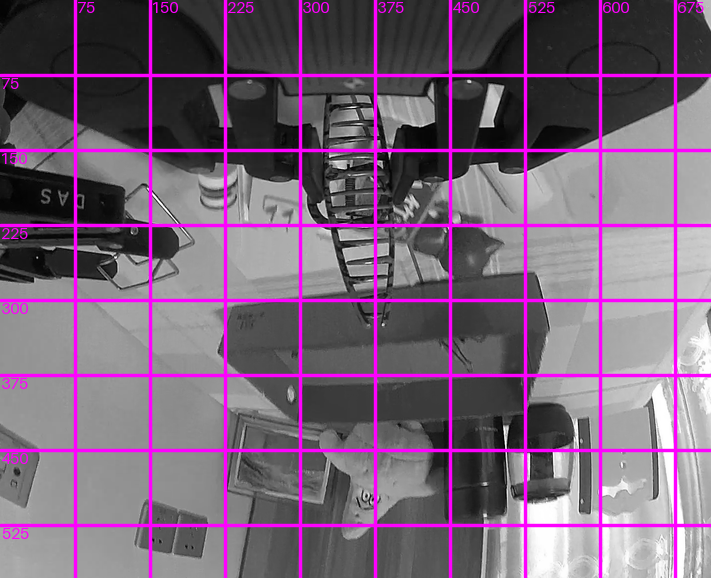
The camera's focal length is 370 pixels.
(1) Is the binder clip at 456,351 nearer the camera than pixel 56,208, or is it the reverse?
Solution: pixel 56,208
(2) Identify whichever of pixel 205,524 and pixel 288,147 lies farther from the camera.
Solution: pixel 205,524
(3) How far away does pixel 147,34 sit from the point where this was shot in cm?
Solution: around 4 cm
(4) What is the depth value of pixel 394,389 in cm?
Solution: around 52 cm
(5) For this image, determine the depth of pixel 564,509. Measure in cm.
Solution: around 111 cm
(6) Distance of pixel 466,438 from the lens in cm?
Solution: around 57 cm
